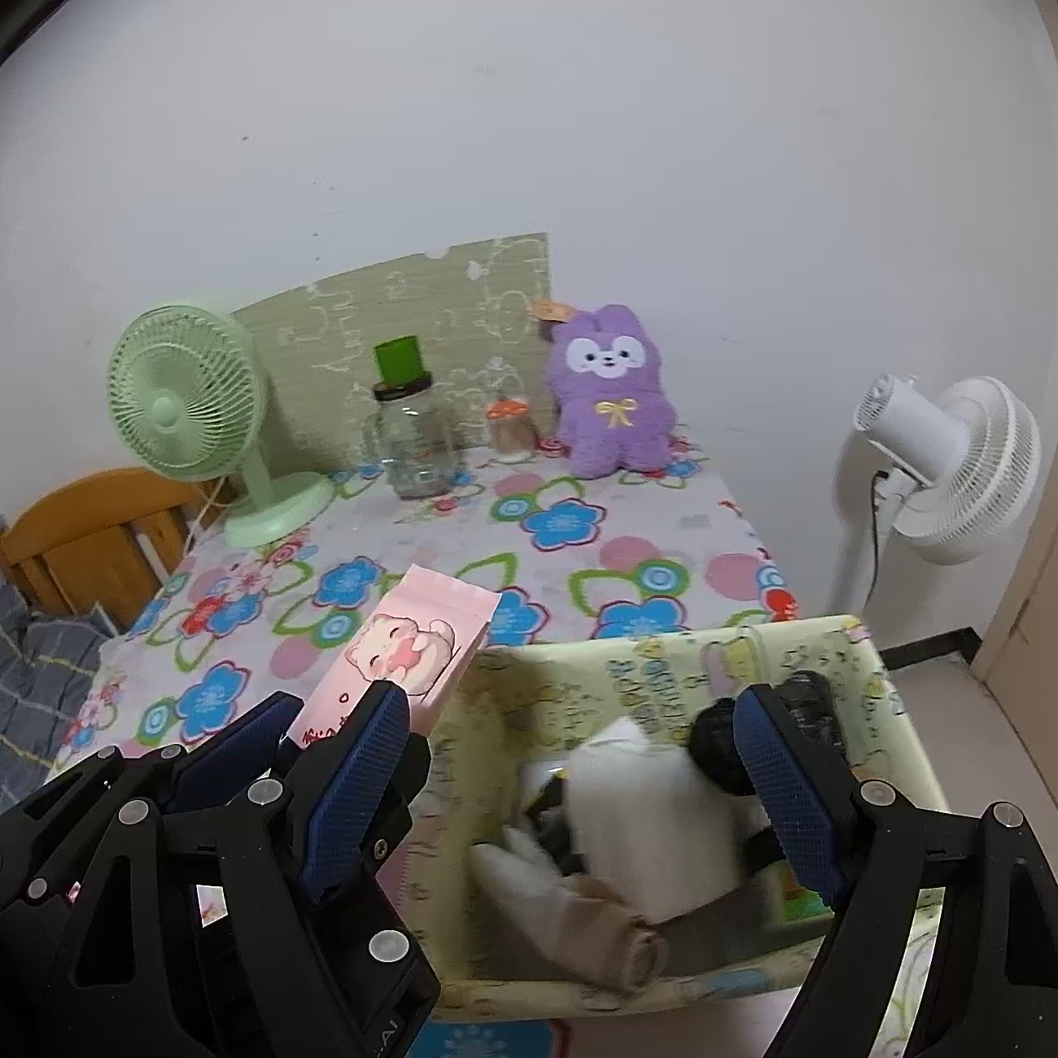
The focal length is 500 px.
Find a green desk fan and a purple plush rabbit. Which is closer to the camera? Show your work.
Green desk fan: at (188, 387), depth ≈ 38.3 cm
Purple plush rabbit: at (604, 365), depth ≈ 54.0 cm
Compare the depths: 38.3 < 54.0
Answer: green desk fan
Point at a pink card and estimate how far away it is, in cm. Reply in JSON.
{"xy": [422, 633], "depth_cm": 14.7}
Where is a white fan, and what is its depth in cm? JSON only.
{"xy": [965, 449], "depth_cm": 50.2}
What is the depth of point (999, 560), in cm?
89.9
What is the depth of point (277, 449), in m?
0.67
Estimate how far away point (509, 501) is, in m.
0.54
